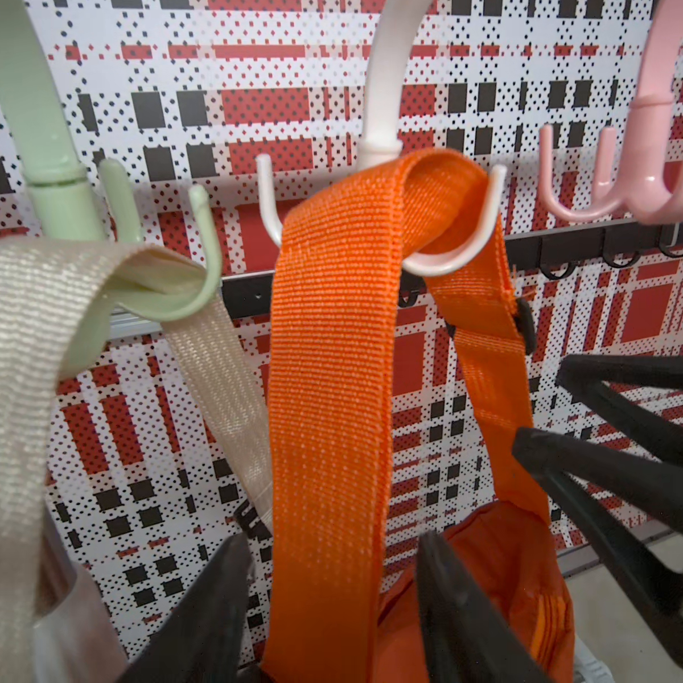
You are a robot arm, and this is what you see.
If this photo were cut into a left photo and a right photo, which one, left or right, would the green hook at pixel (55,195) mostly fit into?
Left
Moving the green hook at pixel (55,195) only sideways to close the gap with the white hook at pixel (384,130), does it go right or left?
Right
